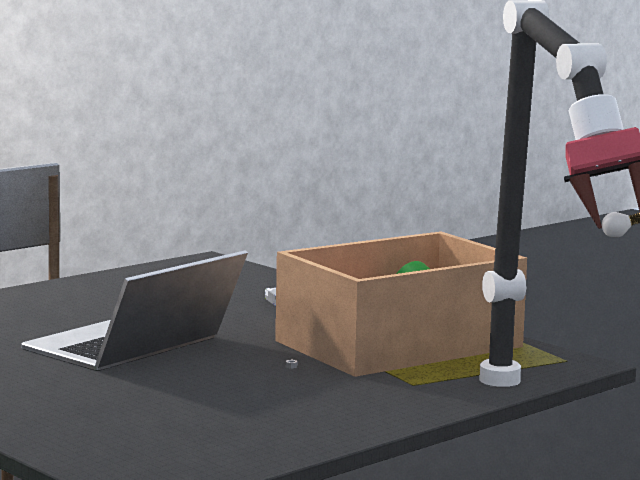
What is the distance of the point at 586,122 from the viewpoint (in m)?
2.478

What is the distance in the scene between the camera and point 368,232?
7036 mm

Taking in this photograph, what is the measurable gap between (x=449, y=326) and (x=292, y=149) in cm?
370.4

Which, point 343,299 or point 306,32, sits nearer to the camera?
point 343,299

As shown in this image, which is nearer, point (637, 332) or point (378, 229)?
point (637, 332)

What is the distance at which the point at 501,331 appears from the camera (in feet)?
9.405

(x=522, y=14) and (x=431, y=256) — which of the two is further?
(x=431, y=256)

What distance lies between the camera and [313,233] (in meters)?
6.824

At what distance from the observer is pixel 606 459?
468.7 centimetres

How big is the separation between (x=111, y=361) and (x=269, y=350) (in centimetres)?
30.4

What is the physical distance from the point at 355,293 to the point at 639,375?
9.172 ft

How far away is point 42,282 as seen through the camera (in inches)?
139.19

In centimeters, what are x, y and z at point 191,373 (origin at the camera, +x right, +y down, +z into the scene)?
(-22.3, 23.2, 292.2)

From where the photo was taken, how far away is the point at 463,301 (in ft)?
9.915

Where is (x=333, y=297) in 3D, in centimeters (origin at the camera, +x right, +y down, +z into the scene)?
(2.4, 10.1, 294.9)

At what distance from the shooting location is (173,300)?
9.746ft

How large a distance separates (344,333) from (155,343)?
0.346 metres

